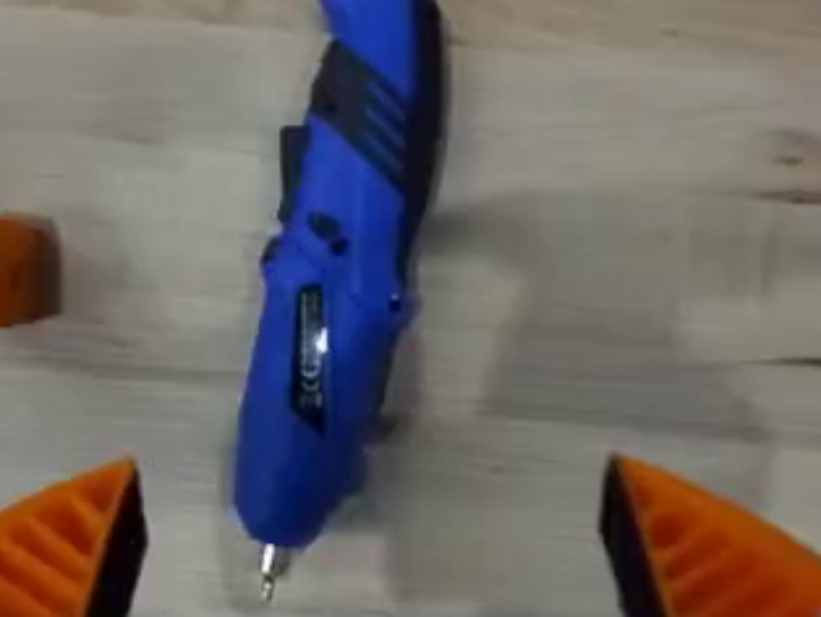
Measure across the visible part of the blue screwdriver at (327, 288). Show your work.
True span ~ 5.5 cm
Edge pixels: (261, 277), (413, 303)
Span in pixels = sqrt((413 - 261)**2 + (303 - 277)**2) = 154 px
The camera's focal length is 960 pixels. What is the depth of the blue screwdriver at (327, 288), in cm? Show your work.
Distance = focal length * true span / span in pixels = 960 * 5.5 / 154 = 34.3 cm
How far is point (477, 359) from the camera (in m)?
0.372
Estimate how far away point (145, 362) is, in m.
0.378
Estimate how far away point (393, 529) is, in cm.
38.3
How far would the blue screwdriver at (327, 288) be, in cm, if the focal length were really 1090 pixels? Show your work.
Distance = focal length * true span / span in pixels = 1090 * 5.5 / 154 = 38.9 cm
